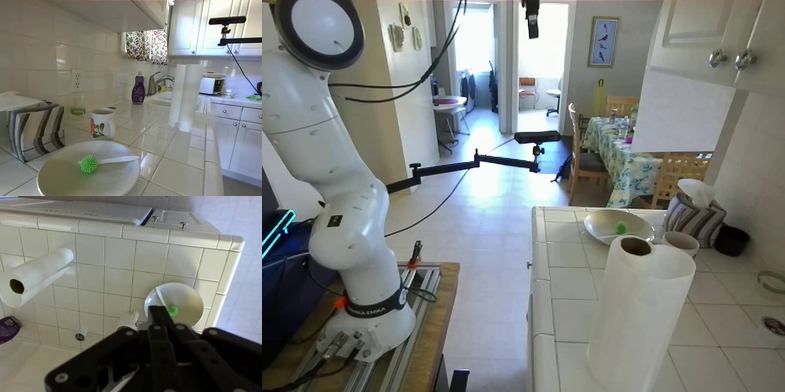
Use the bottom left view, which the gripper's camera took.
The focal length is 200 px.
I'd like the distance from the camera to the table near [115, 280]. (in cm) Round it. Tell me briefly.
The table near [115, 280] is at a depth of 77 cm.
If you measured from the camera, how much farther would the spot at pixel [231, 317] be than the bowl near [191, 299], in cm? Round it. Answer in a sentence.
Relative to the bowl near [191, 299], the spot at pixel [231, 317] is further back by 114 cm.
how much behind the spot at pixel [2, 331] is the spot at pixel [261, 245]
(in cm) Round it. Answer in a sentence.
Relative to the camera, the spot at pixel [261, 245] is deeper than the spot at pixel [2, 331] by 69 cm.
